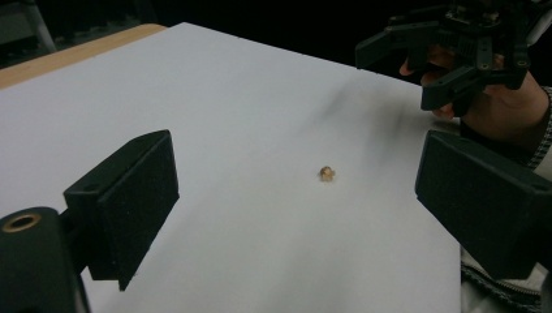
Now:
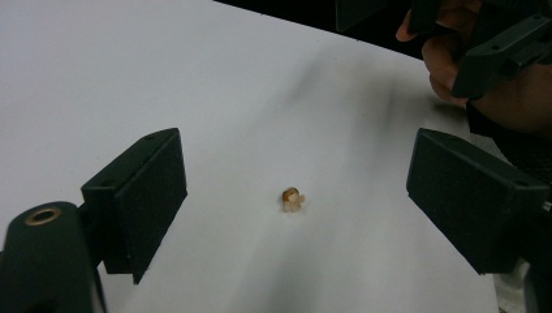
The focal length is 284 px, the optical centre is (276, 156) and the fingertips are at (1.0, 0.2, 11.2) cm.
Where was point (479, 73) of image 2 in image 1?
[436, 95]
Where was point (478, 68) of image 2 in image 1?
[434, 94]
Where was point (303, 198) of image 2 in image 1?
[333, 173]
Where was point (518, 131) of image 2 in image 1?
[499, 140]
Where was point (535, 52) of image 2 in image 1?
[465, 85]
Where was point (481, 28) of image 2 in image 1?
[452, 67]
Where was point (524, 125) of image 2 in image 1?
[500, 135]
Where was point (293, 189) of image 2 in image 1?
[327, 167]
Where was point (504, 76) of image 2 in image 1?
[449, 98]
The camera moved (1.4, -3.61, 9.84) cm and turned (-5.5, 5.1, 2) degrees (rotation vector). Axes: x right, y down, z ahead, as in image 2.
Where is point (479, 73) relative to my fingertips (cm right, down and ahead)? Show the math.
Same point in image 1: (436, 95)
Lens distortion: small
With the camera's turn undone = (436, 95) rotated by (5.5, -5.1, -2) degrees = (405, 64)
Shift in x = 405 − 479 = -74 px
Pixels from centre = 405 − 276 = 129 px
Depth = (focal length × move right − pixels from centre × move ahead) ÷ shift = (284 × 1.4 − 129 × 9.84) ÷ (-74) = (397.6 − 1269.36) ÷ (-74) = -871.76 ÷ (-74) = 11.8 cm
Right of the camera ≈ 8.6 cm
Down from the camera ≈ -3.5 cm
From the fingertips = (right, down, depth) − fingertips = (8.6, -3.5, 11.8) − (1.0, 0.2, 11.2) = (7.6, -3.7, 0.6) cm
Would the fingertips close on that exact spot? no
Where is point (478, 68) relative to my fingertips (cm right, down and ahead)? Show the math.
Same point in image 1: (434, 94)
Lens distortion: small
With the camera's turn undone = (434, 94) rotated by (5.5, -5.1, -2) degrees = (403, 63)
Shift in x = 403 − 478 = -75 px
Pixels from centre = 403 − 276 = 127 px
Depth = (focal length × move right − pixels from centre × move ahead) ÷ shift = (284 × 1.4 − 127 × 9.84) ÷ (-75) = (397.6 − 1249.68) ÷ (-75) = -852.08 ÷ (-75) = 11.4 cm
Right of the camera = (x − centre x) × depth ÷ focal length = (478 − 276) × 11.4 ÷ 284 = 8.1 cm
Down from the camera = (y − centre y) × depth ÷ focal length = (68 − 156) × 11.4 ÷ 284 = -3.5 cm
From the fingertips = (right, down, depth) − fingertips = (8.1, -3.5, 11.4) − (1.0, 0.2, 11.2) = (7.1, -3.7, 0.2) cm
Would the fingertips close on that exact spot? no
